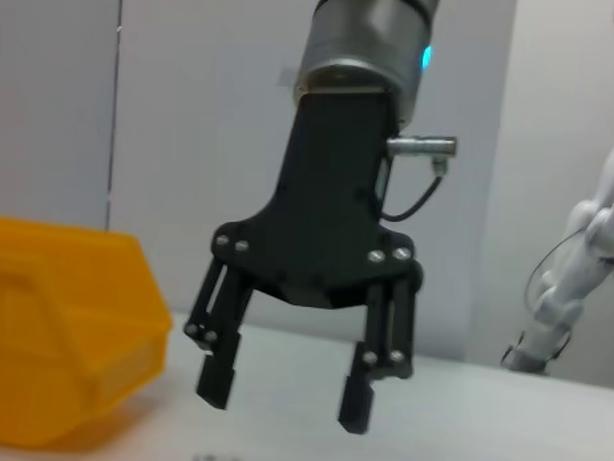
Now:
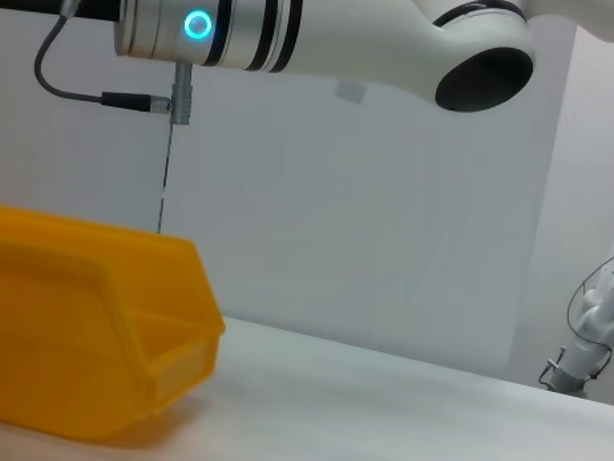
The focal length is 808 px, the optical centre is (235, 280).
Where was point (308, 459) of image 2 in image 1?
[265, 452]
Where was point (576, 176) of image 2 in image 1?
[527, 159]
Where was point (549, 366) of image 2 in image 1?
[510, 348]
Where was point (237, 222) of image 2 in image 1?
[187, 216]
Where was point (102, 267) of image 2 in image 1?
[36, 263]
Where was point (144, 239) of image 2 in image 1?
[84, 235]
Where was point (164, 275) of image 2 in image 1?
[107, 271]
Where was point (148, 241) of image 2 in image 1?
[89, 236]
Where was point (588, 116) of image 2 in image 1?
[536, 99]
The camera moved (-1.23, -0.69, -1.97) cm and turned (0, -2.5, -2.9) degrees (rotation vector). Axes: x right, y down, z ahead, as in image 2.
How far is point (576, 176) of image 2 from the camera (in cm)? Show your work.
In image 1: (527, 159)
Lens distortion: small
Corrected for the turn = (527, 159) rotated by (0, 2.5, 2.9) degrees = (573, 173)
Disparity in x = 573 - 576 = -3 px, too small to triangulate
Depth: about 239.7 cm
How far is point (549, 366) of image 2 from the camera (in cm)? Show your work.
In image 1: (510, 348)
Lens distortion: small
Corrected for the turn = (510, 348) rotated by (0, 2.5, 2.9) degrees = (546, 364)
Disparity in x = 546 - 549 = -3 px, too small to triangulate
Depth: about 209.5 cm
